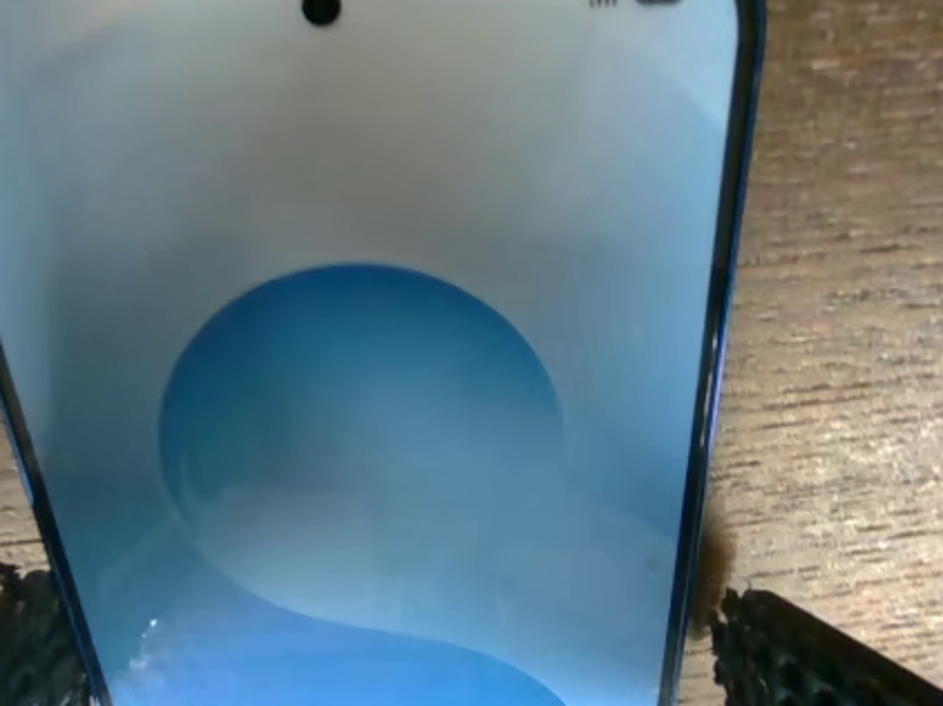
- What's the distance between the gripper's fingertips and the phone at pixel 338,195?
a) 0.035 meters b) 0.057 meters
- b
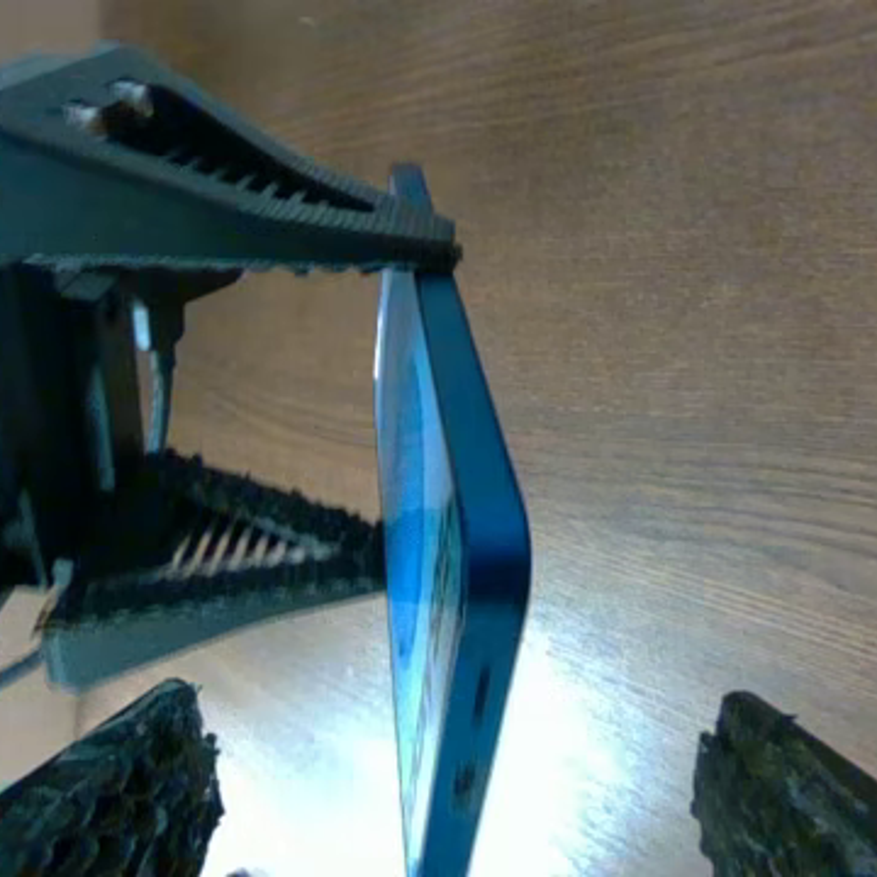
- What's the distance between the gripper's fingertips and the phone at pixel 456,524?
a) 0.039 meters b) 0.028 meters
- b
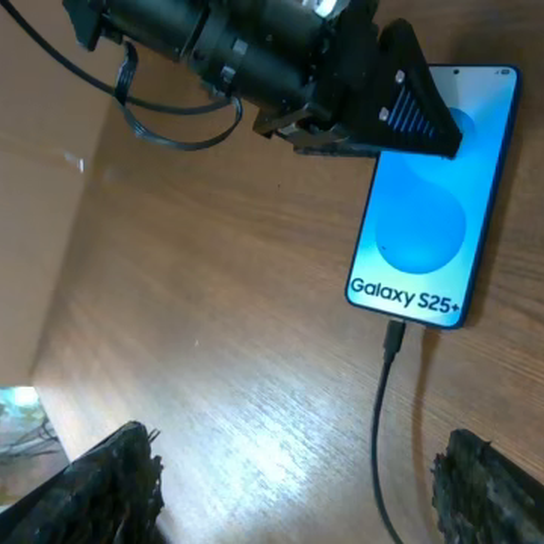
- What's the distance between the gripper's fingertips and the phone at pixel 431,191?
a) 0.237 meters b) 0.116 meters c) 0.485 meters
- a
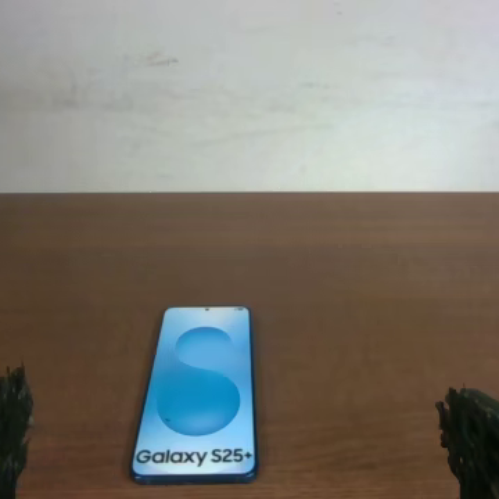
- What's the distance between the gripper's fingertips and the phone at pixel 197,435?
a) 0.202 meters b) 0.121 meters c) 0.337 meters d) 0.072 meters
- a
